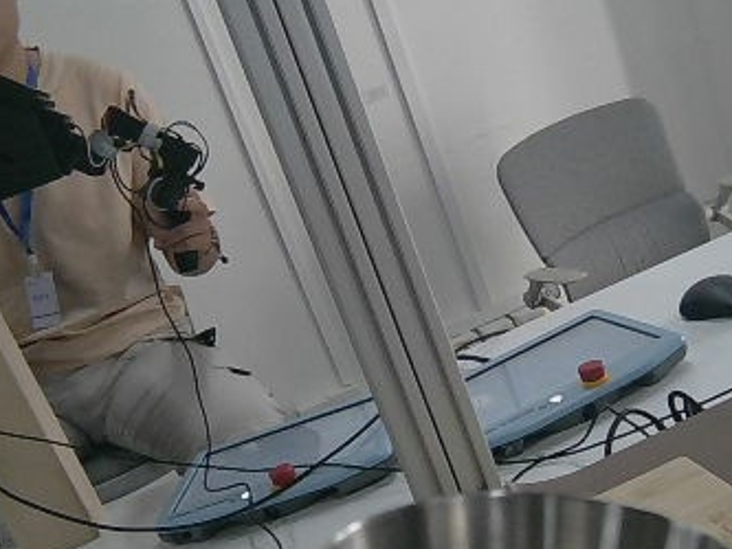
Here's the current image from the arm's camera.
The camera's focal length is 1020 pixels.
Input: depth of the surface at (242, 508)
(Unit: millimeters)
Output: 1136 millimeters
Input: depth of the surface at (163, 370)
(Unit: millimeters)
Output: 1639 millimeters
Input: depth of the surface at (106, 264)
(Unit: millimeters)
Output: 1805 millimeters
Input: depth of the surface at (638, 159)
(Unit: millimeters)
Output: 2365 millimeters
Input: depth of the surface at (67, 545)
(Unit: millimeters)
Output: 1288 millimeters
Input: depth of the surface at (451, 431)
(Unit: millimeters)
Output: 703 millimeters
